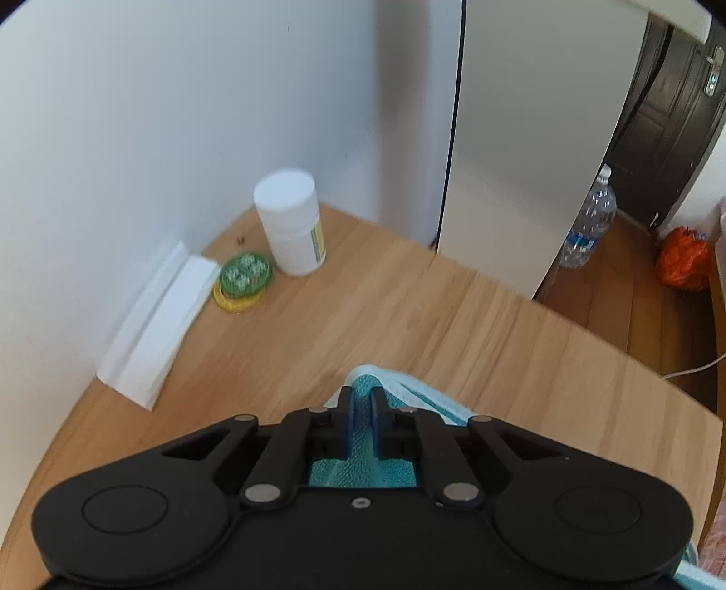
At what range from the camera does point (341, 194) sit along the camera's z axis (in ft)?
1.44

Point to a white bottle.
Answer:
(292, 222)

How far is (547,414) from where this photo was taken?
16.9 centimetres

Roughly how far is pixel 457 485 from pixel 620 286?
4.765 feet

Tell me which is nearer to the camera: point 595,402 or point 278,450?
point 278,450

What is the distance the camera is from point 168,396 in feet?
0.62

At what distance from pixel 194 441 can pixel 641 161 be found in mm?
1715

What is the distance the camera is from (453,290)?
0.705ft

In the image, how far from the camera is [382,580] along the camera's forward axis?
39 mm

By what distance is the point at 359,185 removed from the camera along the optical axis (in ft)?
1.52

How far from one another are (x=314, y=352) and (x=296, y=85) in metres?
0.27

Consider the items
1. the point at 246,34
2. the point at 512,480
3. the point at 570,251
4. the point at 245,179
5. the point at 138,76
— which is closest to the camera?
the point at 512,480

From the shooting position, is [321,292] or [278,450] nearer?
[278,450]

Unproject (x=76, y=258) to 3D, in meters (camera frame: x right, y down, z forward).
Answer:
(-0.209, -0.039, 0.177)

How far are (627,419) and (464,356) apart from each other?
12.0cm

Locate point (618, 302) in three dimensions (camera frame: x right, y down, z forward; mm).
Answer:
(974, -37, 1061)

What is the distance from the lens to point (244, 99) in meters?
0.24

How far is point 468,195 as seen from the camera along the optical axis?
388 millimetres
